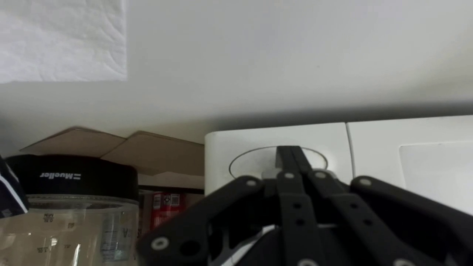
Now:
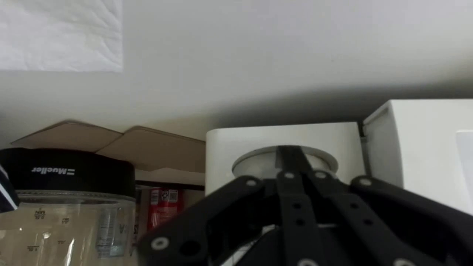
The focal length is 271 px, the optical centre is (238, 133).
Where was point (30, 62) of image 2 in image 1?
[44, 74]
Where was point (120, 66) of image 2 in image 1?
[125, 75]
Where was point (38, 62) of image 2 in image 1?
[51, 74]
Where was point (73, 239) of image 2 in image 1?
[79, 243]
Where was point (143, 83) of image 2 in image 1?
[146, 91]
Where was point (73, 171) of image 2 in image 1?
[79, 176]
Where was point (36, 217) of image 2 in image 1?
[44, 220]
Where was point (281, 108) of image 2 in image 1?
[274, 111]
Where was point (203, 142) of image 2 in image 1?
[202, 145]
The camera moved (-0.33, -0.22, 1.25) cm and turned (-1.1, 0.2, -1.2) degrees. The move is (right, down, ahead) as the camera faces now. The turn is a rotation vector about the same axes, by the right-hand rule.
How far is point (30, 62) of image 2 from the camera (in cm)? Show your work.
In image 1: (44, 74)
Lens distortion: small
Corrected for the turn = (44, 74) rotated by (1.1, -0.2, 1.2) degrees = (43, 64)
Disparity in x = 43 - 30 = 13 px
Pixels from centre = 43 - 238 = -195 px
Depth = (focal length * move right - pixels from centre * move ahead) / disparity = (271 * (-0.33) - (-195) * 1.25) / 13 = (-89.43 - (-243.75)) / 13 = 154.32 / 13 = 11.9 cm
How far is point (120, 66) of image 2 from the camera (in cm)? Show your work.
In image 1: (125, 75)
Lens distortion: small
Corrected for the turn = (125, 75) rotated by (1.1, -0.2, 1.2) degrees = (125, 67)
Disparity in x = 125 - 120 = 5 px, too small to triangulate
Estimated depth ~ 13.6 cm
